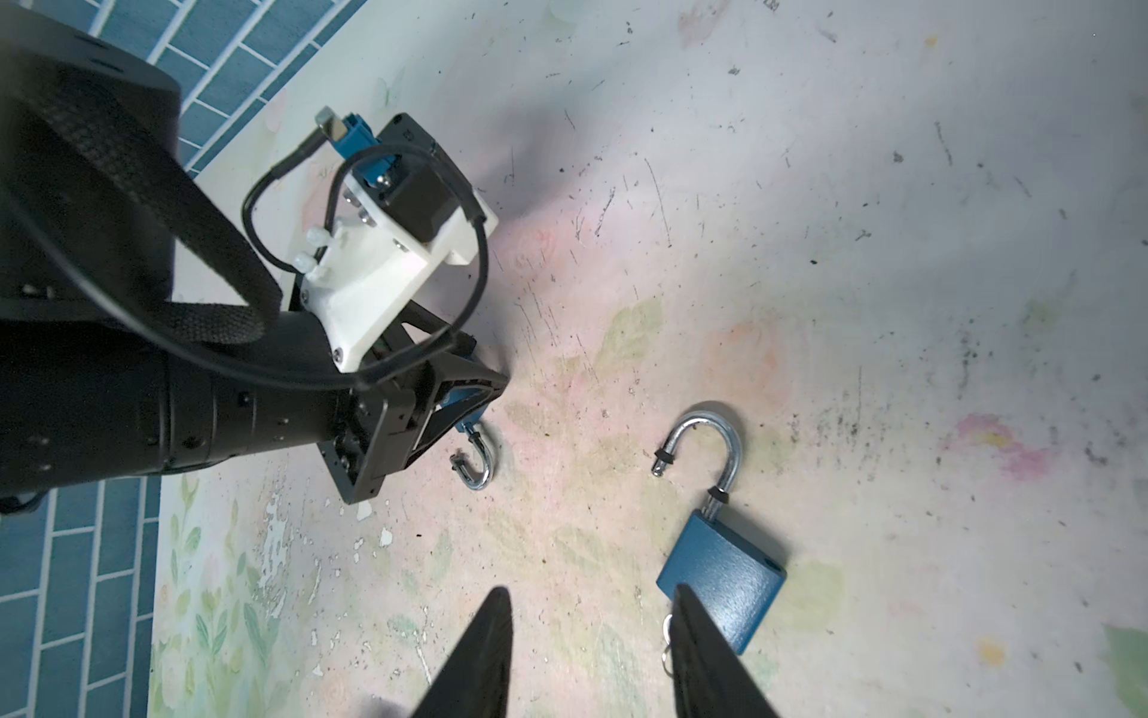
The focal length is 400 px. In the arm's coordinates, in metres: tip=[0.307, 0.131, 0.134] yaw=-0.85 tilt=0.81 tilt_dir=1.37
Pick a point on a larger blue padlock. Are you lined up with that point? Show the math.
Larger blue padlock: pixel (721, 583)
Spot straight below the gripper: (706, 524)
Error right in the image ≈ 0.005 m
Error up in the image ≈ -0.023 m
Image right, in the arm's axes = (cos(yaw), sin(yaw)) = (cos(-0.85), sin(-0.85)) = (0.660, -0.751)
Image up, in the arm's axes = (-sin(yaw), cos(yaw)) = (0.751, 0.660)
Move = error right * image right + error up * image up = 0.005 * (0.660, -0.751) + (-0.023) * (0.751, 0.660) = (-0.014, -0.019) m
Target = tip + move = (0.307, 0.131) + (-0.014, -0.019) = (0.293, 0.112) m
Length of the move = sqrt((-0.014)^2 + (-0.019)^2) = 0.024 m
Lined up (within 0.02 m)? 0.024 >= 0.02, so no
